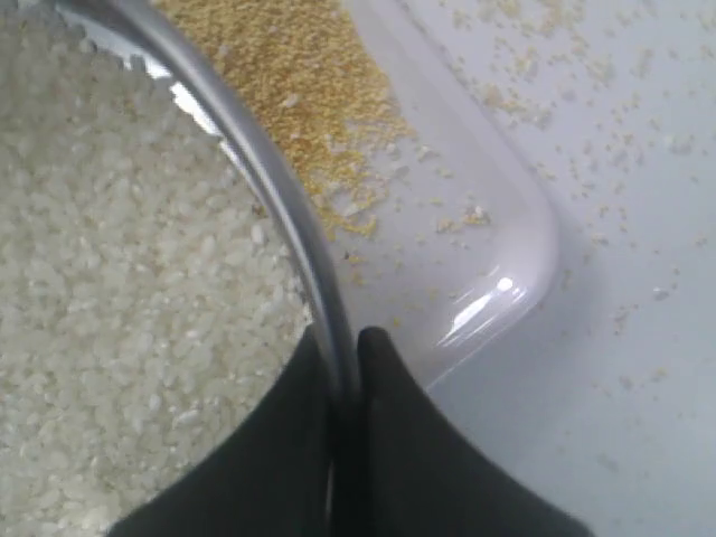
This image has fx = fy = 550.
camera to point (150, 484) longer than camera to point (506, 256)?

no

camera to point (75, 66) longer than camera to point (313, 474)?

yes

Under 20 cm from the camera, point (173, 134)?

yes

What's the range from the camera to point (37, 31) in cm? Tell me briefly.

Roughly 14.2 cm from the viewpoint.

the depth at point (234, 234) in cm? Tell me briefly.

14.6 cm.

